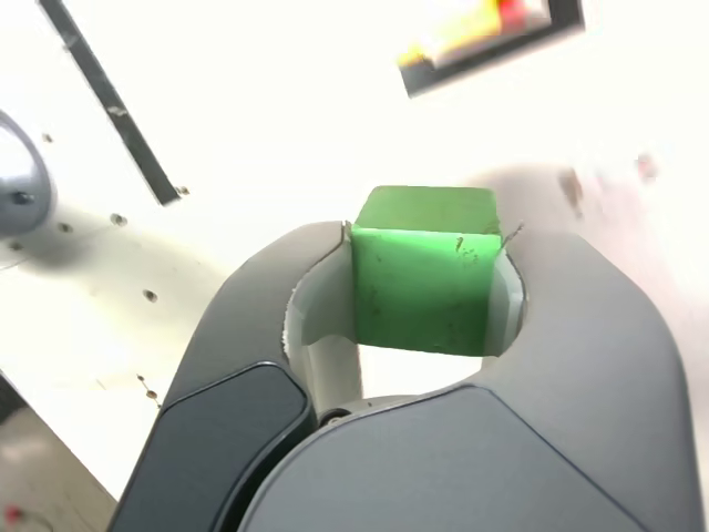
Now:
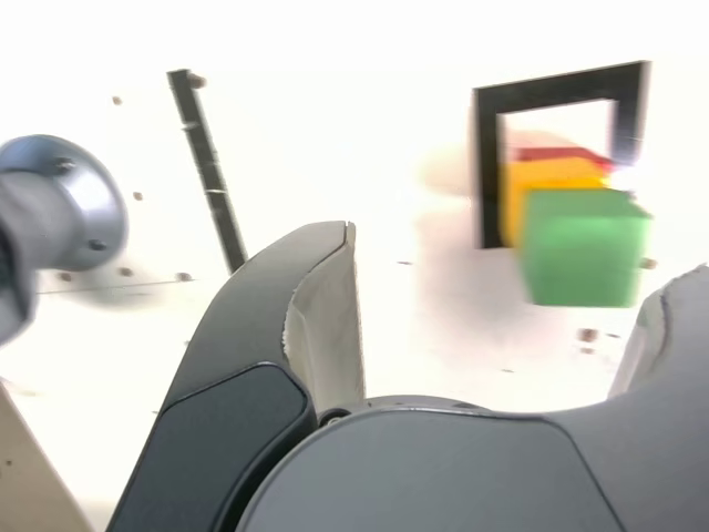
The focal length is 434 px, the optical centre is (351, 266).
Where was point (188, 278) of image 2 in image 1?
[123, 220]
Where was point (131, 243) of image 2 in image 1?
[60, 195]
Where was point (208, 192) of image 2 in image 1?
[111, 115]
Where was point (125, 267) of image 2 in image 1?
[63, 222]
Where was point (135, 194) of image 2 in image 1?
[45, 136]
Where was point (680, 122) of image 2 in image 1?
out of view
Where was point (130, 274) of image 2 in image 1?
[69, 229]
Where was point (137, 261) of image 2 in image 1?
[71, 211]
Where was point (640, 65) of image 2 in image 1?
out of view
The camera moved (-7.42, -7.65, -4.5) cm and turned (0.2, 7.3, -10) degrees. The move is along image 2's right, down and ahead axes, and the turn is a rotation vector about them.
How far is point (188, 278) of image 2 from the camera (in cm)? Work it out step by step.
Same point in image 1: (123, 220)
Lens distortion: small
With the camera's turn undone = (123, 220) rotated by (-0.2, -7.3, 10) degrees = (60, 171)
Parallax in x = 60 − 188 = -128 px
Pixels from centre = 60 − 351 = -291 px
Depth = (focal length × move right − pixels from centre × move ahead) ÷ parallax = (434 × (-7.42) − (-291) × (-4.5)) ÷ (-128) = (-3220.28 − 1309.5) ÷ (-128) = -4529.78 ÷ (-128) = 35.4 cm
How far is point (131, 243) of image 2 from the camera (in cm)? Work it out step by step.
Same point in image 1: (60, 195)
Lens distortion: small
With the camera's turn undone = (60, 195) rotated by (-0.2, -7.3, 10) degrees = (-8, 130)
Parallax in x = -8 − 131 = -139 px
Pixels from centre = -8 − 351 = -359 px
Depth = (focal length × move right − pixels from centre × move ahead) ÷ parallax = (434 × (-7.42) − (-359) × (-4.5)) ÷ (-139) = (-3220.28 − 1615.5) ÷ (-139) = -4835.78 ÷ (-139) = 34.8 cm
